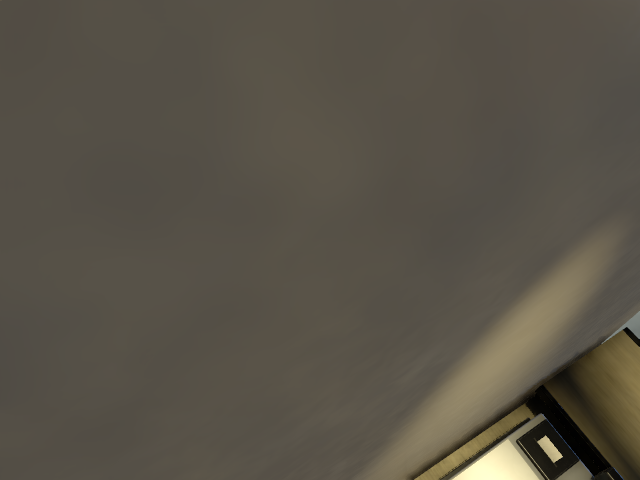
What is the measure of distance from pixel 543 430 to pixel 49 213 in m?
1.521

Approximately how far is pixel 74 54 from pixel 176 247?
0.253 ft

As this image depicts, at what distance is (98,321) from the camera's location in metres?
0.186

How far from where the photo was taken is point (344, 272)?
0.870 feet

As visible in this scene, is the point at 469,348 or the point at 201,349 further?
the point at 469,348

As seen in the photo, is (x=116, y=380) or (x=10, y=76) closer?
(x=10, y=76)

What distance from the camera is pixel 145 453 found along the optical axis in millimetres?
300

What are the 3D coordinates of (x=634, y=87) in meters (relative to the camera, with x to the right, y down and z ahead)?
(0.161, -0.078, 0.291)

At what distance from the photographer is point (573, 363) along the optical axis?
1.544 metres

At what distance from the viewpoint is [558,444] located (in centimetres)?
141.9

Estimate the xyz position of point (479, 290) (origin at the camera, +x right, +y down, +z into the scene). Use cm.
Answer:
(12.0, 3.8, 42.9)

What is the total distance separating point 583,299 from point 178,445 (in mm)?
640

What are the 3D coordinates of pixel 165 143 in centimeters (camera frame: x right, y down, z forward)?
(-3.9, -2.4, 14.3)

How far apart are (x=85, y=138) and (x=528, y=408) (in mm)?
1782

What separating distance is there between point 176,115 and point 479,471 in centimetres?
146.3

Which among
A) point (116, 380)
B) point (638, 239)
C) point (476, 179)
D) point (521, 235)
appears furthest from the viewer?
point (638, 239)

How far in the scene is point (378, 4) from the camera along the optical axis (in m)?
0.148

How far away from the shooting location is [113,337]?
0.198 meters

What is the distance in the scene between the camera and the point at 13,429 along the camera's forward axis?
20.7 centimetres

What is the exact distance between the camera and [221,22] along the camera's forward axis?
4.94 inches

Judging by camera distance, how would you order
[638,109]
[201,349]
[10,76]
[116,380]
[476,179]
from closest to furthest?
[10,76] → [116,380] → [201,349] → [476,179] → [638,109]

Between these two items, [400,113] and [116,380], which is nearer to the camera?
[400,113]

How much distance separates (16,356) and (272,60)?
119 millimetres
